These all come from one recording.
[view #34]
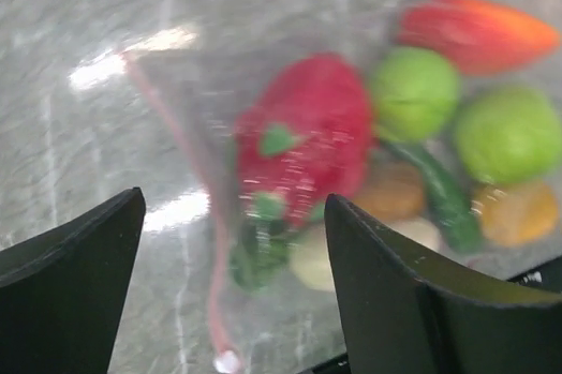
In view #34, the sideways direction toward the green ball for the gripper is right.
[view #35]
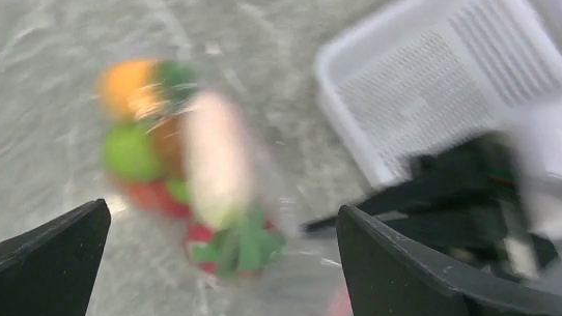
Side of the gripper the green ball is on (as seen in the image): left
